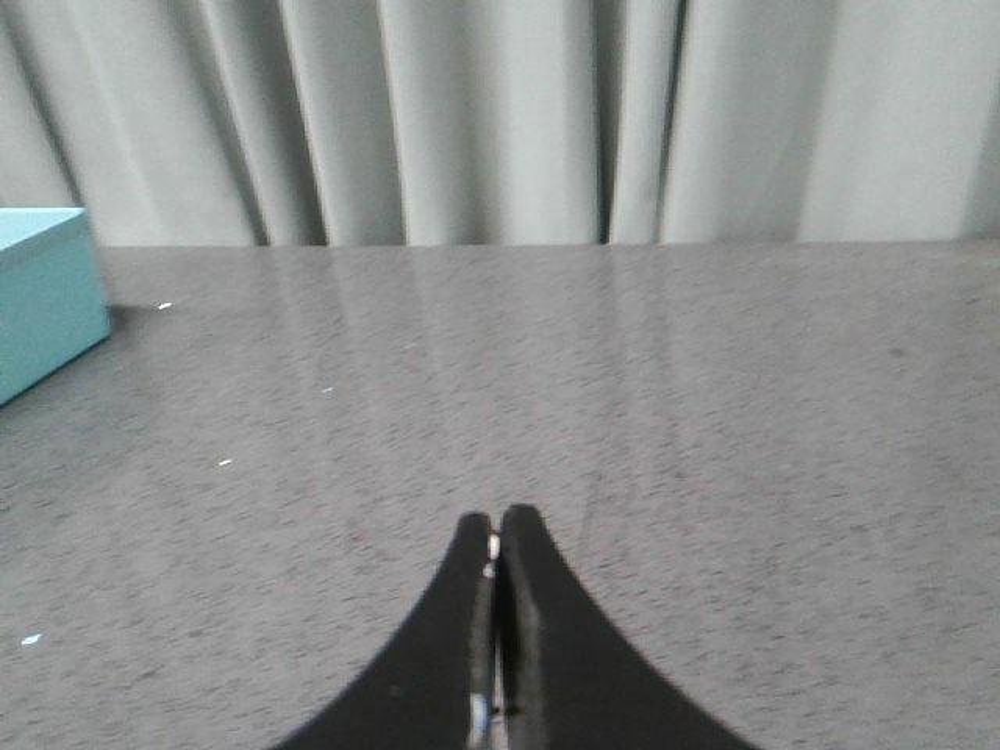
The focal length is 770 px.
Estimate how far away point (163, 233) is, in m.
0.81
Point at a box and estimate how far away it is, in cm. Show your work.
Position in the image: (53, 316)
Endpoints: (54, 208), (54, 369)
Size in pixels = 369 − 208 = 161 px
True size ≈ 12.2 cm
Depth = focal length × true size / size in pixels = 770 × 12.2 / 161 = 58.3 cm
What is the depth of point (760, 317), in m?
0.54
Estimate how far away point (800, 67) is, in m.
0.61
